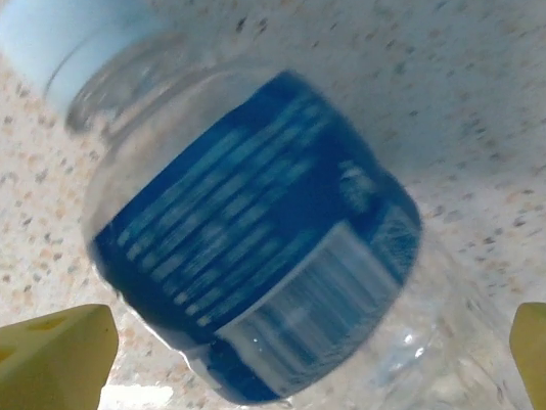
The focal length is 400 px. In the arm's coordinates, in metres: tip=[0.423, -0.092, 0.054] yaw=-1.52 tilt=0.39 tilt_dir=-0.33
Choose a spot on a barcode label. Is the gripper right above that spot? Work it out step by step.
Barcode label: at (303, 328)
Spot straight below the gripper: (312, 323)
Error right in the image: about -0.006 m
Error up in the image: about 0.009 m
Image right, in the arm's axes = (cos(yaw), sin(yaw)) = (cos(-1.52), sin(-1.52)) = (0.051, -0.999)
Image up, in the arm's axes = (-sin(yaw), cos(yaw)) = (0.999, 0.051)
Move = error right * image right + error up * image up = -0.006 * (0.051, -0.999) + 0.009 * (0.999, 0.051) = (0.009, 0.006) m
Goal = tip + move = (0.423, -0.092) + (0.009, 0.006) = (0.432, -0.086) m
Length of the move = sqrt(0.009^2 + 0.006^2) = 0.011 m
Lined up (within 0.02 m)? 0.011 < 0.02, so yes
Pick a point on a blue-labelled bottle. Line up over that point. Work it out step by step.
Blue-labelled bottle: at (246, 222)
Spot straight below the gripper: (312, 323)
Error right in the image: about -0.015 m
Error up in the image: about 0.029 m
Image right, in the arm's axes = (cos(yaw), sin(yaw)) = (cos(-1.52), sin(-1.52)) = (0.051, -0.999)
Image up, in the arm's axes = (-sin(yaw), cos(yaw)) = (0.999, 0.051)
Move = error right * image right + error up * image up = -0.015 * (0.051, -0.999) + 0.029 * (0.999, 0.051) = (0.028, 0.016) m
Goal = tip + move = (0.423, -0.092) + (0.028, 0.016) = (0.451, -0.076) m
Length of the move = sqrt(0.028^2 + 0.016^2) = 0.032 m
Lined up already (within 0.02 m)? 0.032 >= 0.02, so no
